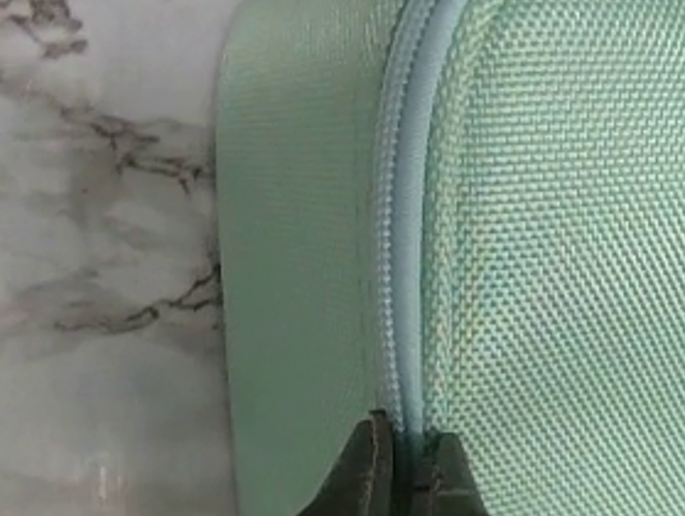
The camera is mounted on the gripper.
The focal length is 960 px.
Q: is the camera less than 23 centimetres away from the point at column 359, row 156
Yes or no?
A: yes
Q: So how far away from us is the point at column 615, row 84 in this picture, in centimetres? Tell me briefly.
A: The depth of the point at column 615, row 84 is 14.5 centimetres.
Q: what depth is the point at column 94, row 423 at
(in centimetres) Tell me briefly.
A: The estimated depth of the point at column 94, row 423 from the camera is 21.1 centimetres.
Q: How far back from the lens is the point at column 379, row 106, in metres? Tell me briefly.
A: The point at column 379, row 106 is at a depth of 0.142 metres.
